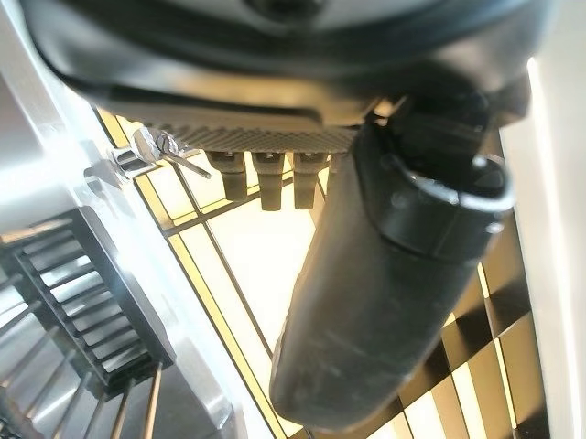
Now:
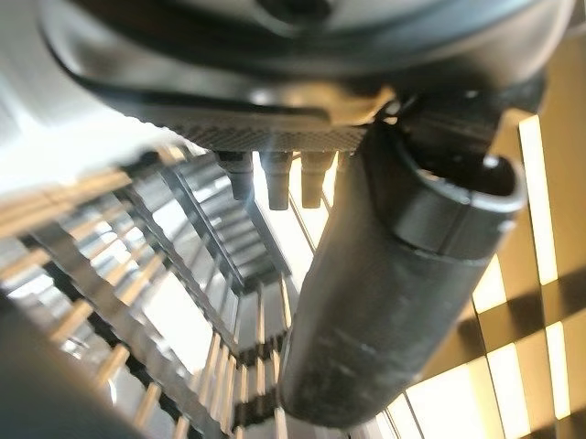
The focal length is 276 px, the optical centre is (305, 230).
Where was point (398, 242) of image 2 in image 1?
on the gripper
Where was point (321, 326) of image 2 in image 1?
on the gripper
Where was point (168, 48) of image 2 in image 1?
on the gripper
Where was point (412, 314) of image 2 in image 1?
on the gripper
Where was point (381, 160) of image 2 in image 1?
on the gripper
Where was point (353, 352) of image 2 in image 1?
on the gripper
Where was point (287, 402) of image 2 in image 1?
on the gripper
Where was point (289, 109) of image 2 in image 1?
on the gripper
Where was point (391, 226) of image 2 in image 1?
on the gripper
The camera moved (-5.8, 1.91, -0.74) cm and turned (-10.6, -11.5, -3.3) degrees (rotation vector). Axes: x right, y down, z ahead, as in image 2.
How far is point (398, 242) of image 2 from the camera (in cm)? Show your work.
In image 1: it moves with the camera, so can't triangulate
Estimated depth ≈ 5.3 cm
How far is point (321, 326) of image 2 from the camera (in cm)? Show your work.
In image 1: it moves with the camera, so can't triangulate
Estimated depth ≈ 7.4 cm
